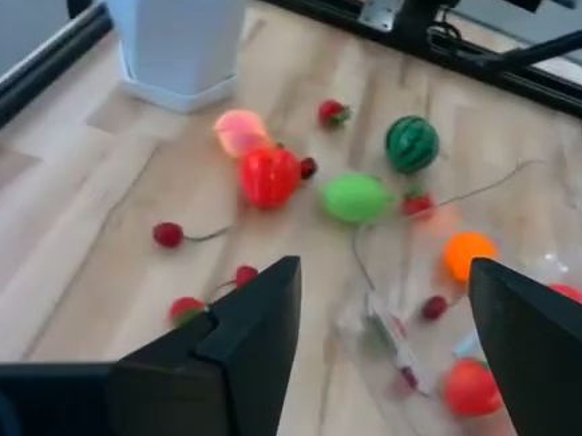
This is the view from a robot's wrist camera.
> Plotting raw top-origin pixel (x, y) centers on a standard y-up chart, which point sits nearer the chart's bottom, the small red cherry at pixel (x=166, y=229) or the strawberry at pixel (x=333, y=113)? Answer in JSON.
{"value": "the strawberry"}
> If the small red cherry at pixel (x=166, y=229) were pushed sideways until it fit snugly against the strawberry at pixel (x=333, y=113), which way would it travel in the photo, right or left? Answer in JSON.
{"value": "right"}
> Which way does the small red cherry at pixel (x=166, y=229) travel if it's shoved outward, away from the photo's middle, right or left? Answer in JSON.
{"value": "left"}
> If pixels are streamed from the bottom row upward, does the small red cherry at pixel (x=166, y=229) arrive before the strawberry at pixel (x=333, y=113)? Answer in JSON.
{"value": "yes"}
